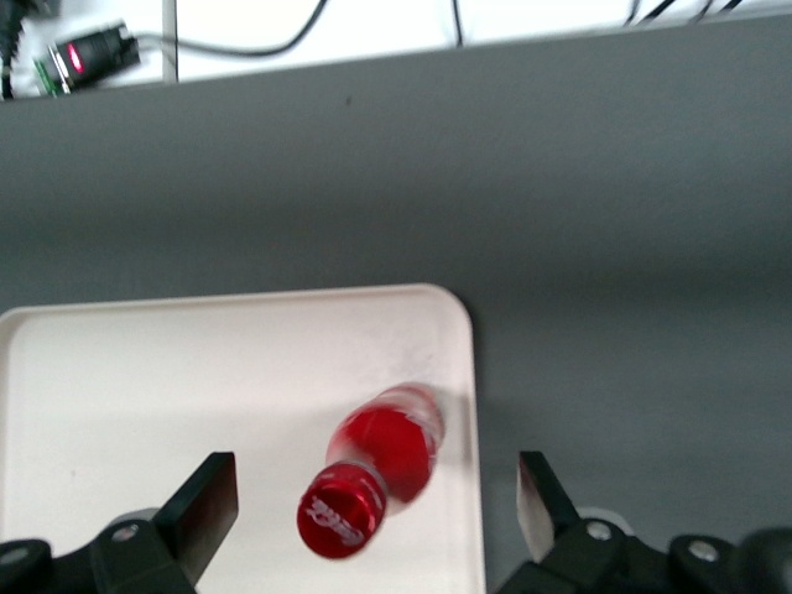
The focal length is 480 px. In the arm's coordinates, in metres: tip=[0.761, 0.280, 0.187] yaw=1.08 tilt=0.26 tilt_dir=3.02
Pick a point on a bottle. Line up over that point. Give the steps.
Bottle: at (374, 507)
Where the gripper would land: (396, 427)
Error right in the image ≈ -0.003 m
Error up in the image ≈ -0.021 m
Image right, in the arm's axes = (cos(yaw), sin(yaw)) = (cos(1.08), sin(1.08)) = (0.471, 0.882)
Image up, in the arm's axes = (-sin(yaw), cos(yaw)) = (-0.882, 0.471)
Move = error right × image right + error up × image up = -0.003 × (0.471, 0.882) + (-0.021) × (-0.882, 0.471) = (0.017, -0.013) m
Target = tip + move = (0.761, 0.280) + (0.017, -0.013) = (0.778, 0.267) m
Distance to move = √(0.017² + (-0.013)²) = 0.021 m
Already lined up (within 0.02 m)? 0.021 ≥ 0.02, so no
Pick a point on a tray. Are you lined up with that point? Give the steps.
Tray: at (187, 385)
Where the gripper would land: (396, 427)
Error right in the image ≈ -0.172 m
Error up in the image ≈ 0.012 m
Image right, in the arm's axes = (cos(yaw), sin(yaw)) = (cos(1.08), sin(1.08)) = (0.471, 0.882)
Image up, in the arm's axes = (-sin(yaw), cos(yaw)) = (-0.882, 0.471)
Move = error right × image right + error up × image up = -0.172 × (0.471, 0.882) + 0.012 × (-0.882, 0.471) = (-0.092, -0.146) m
Target = tip + move = (0.761, 0.280) + (-0.092, -0.146) = (0.669, 0.134) m
Distance to move = √((-0.092)² + (-0.146)²) = 0.173 m
Lined up (within 0.02 m)? 0.173 ≥ 0.02, so no
